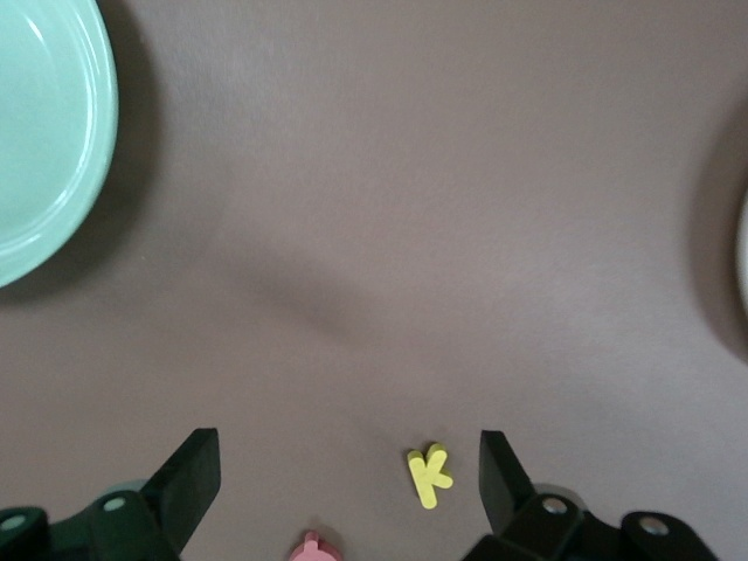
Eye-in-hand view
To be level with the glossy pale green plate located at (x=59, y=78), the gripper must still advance 2.7 in.
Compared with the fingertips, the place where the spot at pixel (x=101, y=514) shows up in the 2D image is lower.
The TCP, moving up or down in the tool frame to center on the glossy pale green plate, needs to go 6.2 in up.
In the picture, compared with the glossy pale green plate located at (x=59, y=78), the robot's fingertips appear lower.
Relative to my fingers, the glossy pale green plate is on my left.
